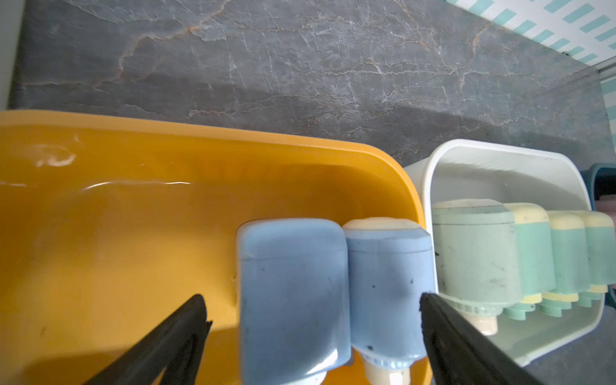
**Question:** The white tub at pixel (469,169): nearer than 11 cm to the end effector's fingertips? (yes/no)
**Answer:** No

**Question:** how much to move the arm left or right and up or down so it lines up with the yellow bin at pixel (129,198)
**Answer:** 11.9 cm to the left; 1.8 cm up

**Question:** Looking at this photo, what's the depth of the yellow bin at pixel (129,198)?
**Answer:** 14.2 cm

